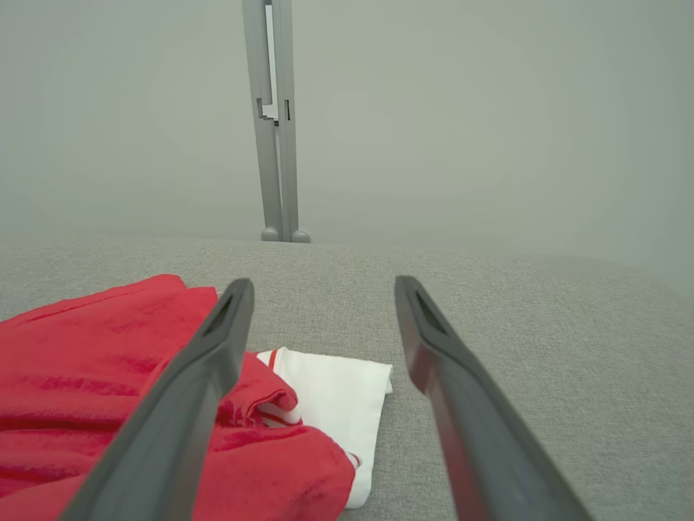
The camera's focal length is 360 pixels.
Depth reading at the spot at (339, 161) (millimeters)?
687

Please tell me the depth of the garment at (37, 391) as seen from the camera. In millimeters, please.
229

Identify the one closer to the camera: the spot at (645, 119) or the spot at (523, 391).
spot at (523, 391)

